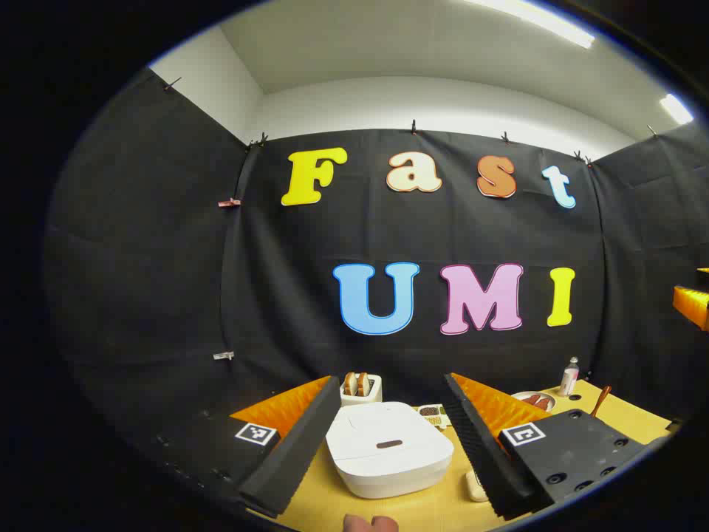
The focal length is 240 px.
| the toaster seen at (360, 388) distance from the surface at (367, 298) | 37.8 centimeters |
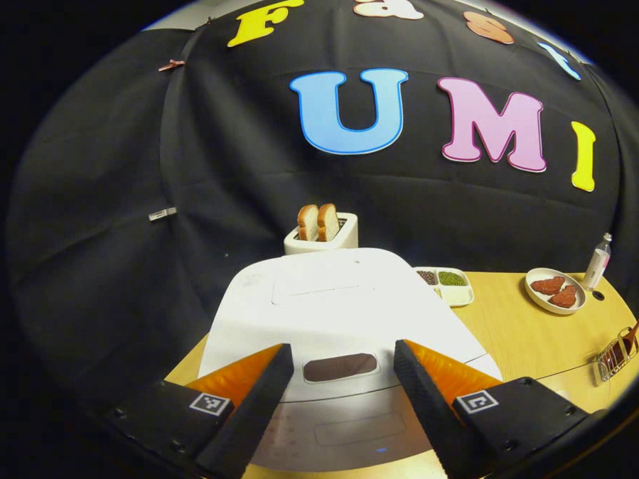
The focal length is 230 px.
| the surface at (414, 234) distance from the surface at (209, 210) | 68.4 centimeters |
